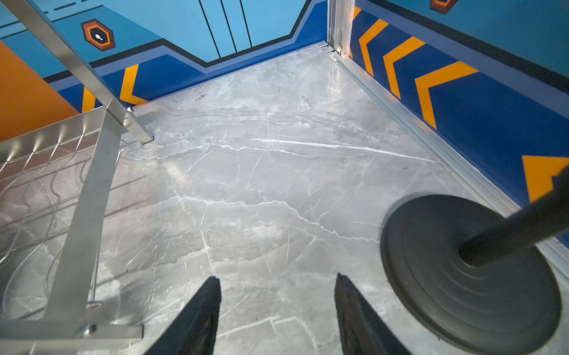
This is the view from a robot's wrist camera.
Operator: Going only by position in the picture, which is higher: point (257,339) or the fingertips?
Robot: the fingertips
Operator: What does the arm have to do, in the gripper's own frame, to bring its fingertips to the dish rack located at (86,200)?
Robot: 19.9 cm left, 2.7 cm down and 10.8 cm forward
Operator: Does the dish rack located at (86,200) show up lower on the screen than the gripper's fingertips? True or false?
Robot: false
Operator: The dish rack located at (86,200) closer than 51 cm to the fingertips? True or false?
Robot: true
